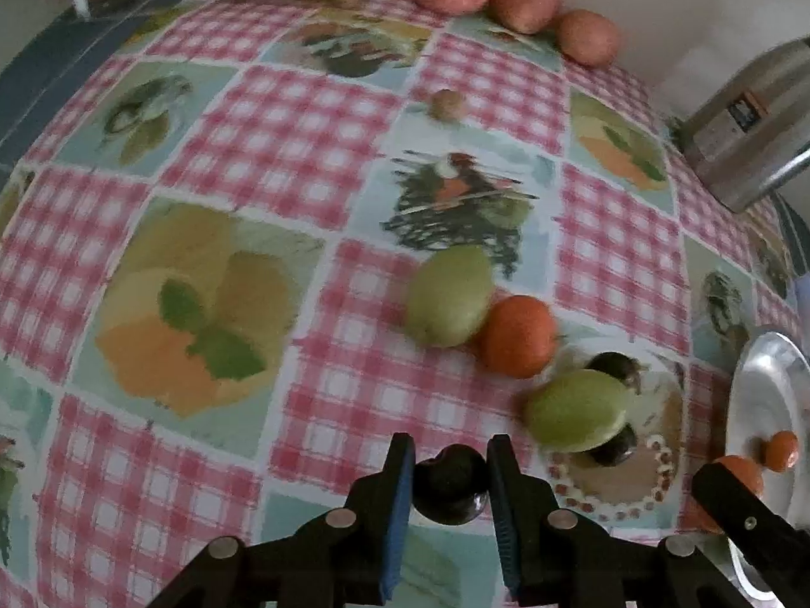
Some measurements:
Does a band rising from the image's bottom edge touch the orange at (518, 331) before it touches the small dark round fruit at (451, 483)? no
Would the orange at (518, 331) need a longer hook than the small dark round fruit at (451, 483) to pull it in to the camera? yes
